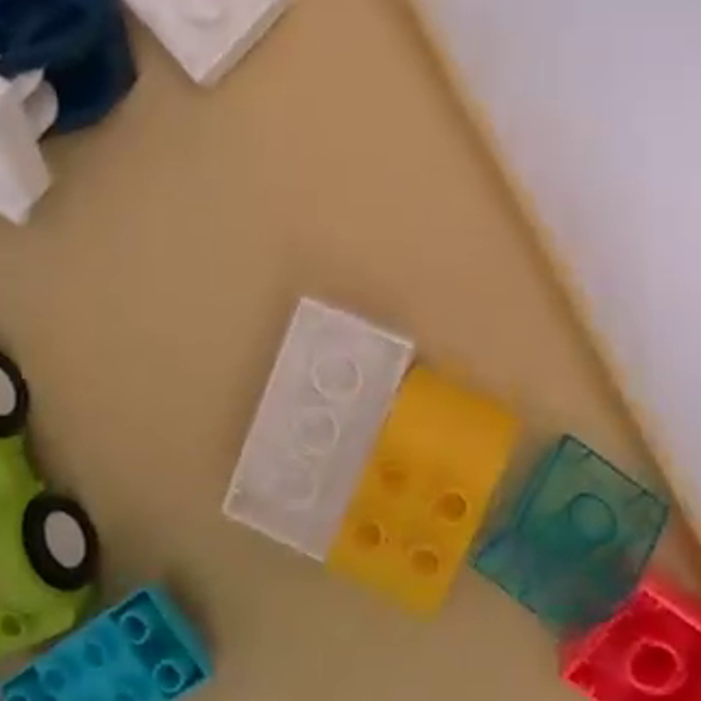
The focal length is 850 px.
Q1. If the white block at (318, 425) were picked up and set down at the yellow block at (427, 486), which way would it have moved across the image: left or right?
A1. right

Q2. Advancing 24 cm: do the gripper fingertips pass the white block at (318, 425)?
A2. yes

